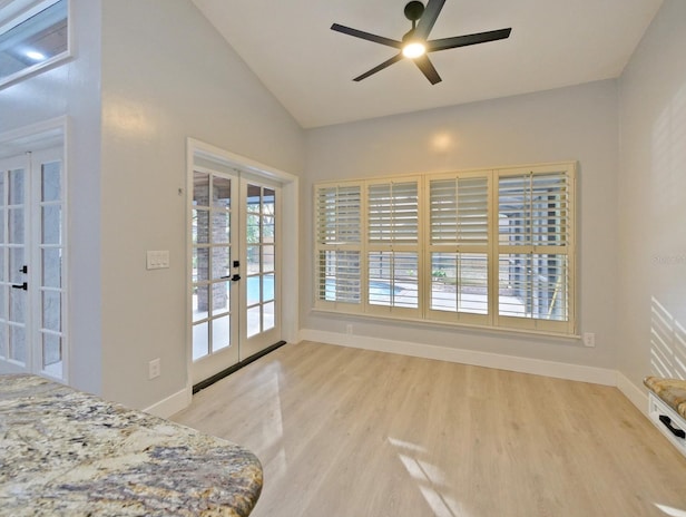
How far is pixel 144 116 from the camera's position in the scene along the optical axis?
218 cm

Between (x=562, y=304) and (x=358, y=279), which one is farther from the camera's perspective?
(x=358, y=279)

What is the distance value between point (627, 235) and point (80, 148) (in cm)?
414

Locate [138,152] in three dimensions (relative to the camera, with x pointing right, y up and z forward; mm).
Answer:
(-1374, 715, 2138)

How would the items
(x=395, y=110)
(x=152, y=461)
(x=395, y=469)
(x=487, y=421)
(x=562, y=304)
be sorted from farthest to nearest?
1. (x=395, y=110)
2. (x=562, y=304)
3. (x=487, y=421)
4. (x=395, y=469)
5. (x=152, y=461)

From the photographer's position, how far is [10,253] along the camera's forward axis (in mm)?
2704

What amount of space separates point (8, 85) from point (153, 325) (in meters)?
2.15

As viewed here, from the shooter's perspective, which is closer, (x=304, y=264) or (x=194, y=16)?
(x=194, y=16)

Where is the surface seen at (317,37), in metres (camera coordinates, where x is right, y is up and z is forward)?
(-0.22, 1.90, 2.76)

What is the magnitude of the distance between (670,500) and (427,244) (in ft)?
7.97

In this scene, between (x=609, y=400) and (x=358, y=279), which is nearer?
(x=609, y=400)

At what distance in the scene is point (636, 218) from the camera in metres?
2.59

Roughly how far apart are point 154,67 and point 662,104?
3558 mm

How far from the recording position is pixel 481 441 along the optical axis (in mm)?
2077

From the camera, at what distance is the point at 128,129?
2.08 metres

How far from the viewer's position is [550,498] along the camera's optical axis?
162 cm

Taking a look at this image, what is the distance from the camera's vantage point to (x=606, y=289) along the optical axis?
293 cm

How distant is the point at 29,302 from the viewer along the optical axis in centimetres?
253

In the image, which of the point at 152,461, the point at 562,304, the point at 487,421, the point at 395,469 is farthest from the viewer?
the point at 562,304

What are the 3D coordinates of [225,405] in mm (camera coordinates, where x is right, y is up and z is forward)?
(-925, -1153, 2507)

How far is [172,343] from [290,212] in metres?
2.06

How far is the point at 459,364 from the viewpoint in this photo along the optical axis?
335 cm

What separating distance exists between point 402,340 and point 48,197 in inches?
138
